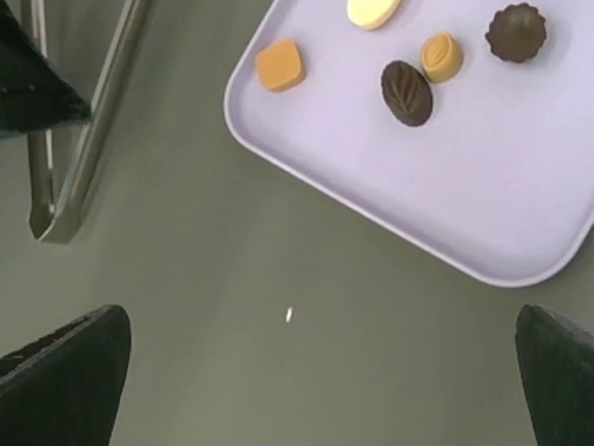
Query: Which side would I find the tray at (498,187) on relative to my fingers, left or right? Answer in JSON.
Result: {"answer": "right"}
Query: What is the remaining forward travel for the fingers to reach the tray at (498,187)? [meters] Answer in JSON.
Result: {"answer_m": 0.148}
